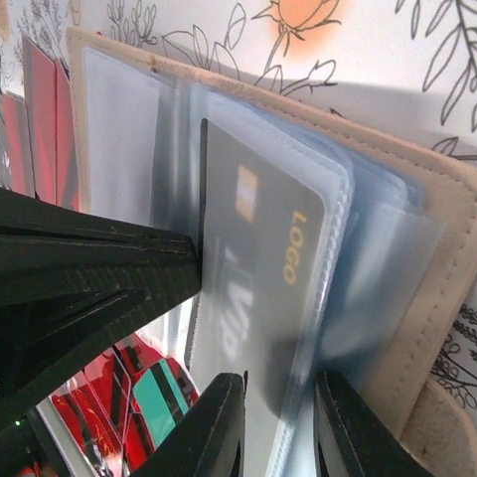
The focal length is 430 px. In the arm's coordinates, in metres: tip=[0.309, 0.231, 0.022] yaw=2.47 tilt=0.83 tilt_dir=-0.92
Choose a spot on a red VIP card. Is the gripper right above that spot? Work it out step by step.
Red VIP card: at (38, 67)
Spot straight below the gripper: (302, 384)
Offset right in the image ≈ -0.189 m
Offset up in the image ≈ 0.091 m
Image right, in the arm's axes = (cos(yaw), sin(yaw)) = (cos(2.47), sin(2.47)) = (-0.783, 0.622)
Image up, in the arm's axes = (-sin(yaw), cos(yaw)) = (-0.622, -0.783)
Move = offset right * image right + offset up * image up = -0.189 * (-0.783, 0.622) + 0.091 * (-0.622, -0.783) = (0.091, -0.189) m
Target = tip + move = (0.309, 0.231) + (0.091, -0.189) = (0.400, 0.042) m
Distance to move = sqrt(0.091^2 + (-0.189)^2) = 0.210 m
Lined up (within 0.02 m)? 0.210 >= 0.02, so no
